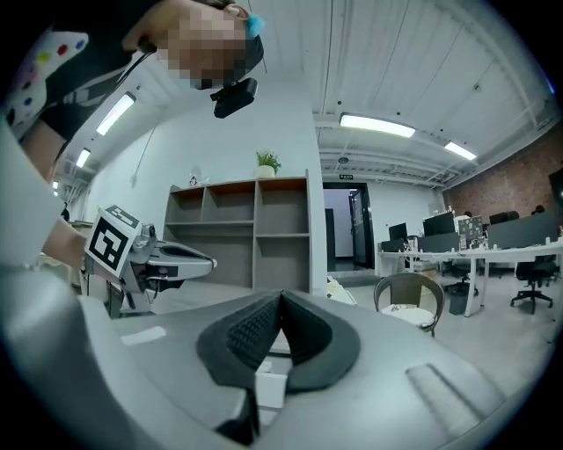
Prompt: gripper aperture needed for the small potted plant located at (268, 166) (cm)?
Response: roughly 12.0 centimetres

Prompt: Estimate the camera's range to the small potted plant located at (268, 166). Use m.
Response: roughly 0.664 metres

